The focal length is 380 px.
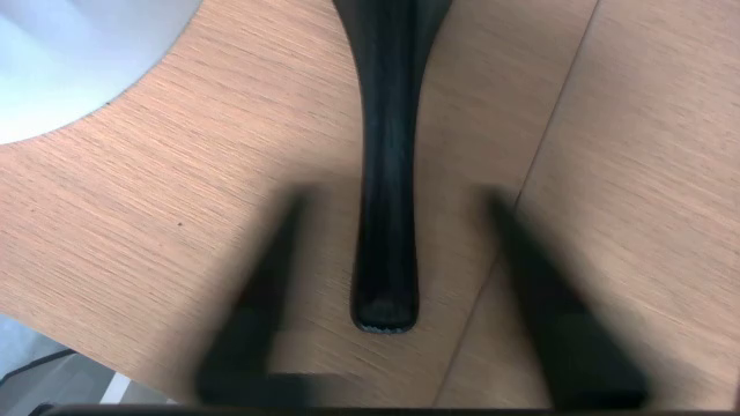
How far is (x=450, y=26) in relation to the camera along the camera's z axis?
13.4 cm

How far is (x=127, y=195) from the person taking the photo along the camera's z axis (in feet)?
0.44

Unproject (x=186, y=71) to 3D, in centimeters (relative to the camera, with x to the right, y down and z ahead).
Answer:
(-6.5, -5.0, 13.6)

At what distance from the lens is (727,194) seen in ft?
0.44

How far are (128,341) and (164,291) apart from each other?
21mm

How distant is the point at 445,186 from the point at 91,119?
0.13m

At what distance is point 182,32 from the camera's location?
135 mm

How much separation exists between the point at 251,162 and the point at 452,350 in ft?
0.32

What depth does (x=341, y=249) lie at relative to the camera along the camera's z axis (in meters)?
0.13

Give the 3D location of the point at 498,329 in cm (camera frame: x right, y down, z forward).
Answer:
(4.5, 4.2, 12.9)

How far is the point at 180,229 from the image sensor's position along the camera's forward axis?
0.13 meters

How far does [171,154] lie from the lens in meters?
0.14

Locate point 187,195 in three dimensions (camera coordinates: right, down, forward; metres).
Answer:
(-0.064, -0.004, 0.135)

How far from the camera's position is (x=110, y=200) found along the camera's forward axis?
135mm

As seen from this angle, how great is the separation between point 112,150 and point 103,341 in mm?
68

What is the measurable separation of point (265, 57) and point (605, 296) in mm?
148

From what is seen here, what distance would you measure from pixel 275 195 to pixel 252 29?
6.1cm

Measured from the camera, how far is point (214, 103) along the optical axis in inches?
5.34
